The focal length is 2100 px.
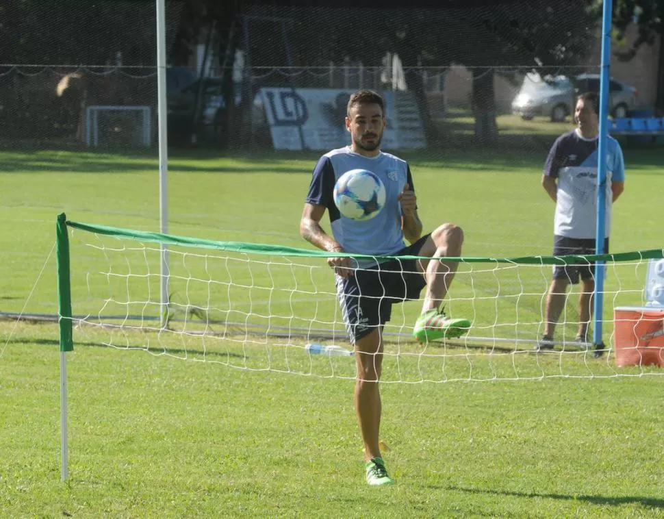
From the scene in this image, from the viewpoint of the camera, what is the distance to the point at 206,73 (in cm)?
2264

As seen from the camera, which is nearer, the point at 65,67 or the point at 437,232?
the point at 437,232

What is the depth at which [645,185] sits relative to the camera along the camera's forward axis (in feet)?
147

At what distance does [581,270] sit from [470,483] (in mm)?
7816

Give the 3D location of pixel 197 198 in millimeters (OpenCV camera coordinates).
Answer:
(-1557, -701, 24359)

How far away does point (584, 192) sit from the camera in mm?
19312

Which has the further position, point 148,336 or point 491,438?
point 148,336

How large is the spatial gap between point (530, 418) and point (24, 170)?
9273mm

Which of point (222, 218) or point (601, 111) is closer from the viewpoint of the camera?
point (601, 111)

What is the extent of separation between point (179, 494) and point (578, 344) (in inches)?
313

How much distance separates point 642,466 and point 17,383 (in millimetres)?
5793

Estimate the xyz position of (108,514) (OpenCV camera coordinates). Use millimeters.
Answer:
(-1152, 1315, 10852)

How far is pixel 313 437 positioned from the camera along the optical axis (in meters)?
13.9

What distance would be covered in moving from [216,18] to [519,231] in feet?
13.4

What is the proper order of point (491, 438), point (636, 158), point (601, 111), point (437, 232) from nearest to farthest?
point (437, 232) < point (491, 438) < point (601, 111) < point (636, 158)

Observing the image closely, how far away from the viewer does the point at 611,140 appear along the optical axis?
19.2 meters

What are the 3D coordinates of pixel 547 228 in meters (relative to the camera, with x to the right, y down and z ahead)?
(2.14, -0.31, 20.86)

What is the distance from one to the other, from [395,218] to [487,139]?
872 centimetres

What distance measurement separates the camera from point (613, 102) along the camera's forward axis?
40.6 m

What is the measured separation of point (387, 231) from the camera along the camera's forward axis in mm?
12156

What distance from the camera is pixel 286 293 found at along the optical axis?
2527cm

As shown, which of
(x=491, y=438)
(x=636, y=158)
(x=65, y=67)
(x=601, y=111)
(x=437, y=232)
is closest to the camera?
(x=437, y=232)

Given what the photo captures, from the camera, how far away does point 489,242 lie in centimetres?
2192
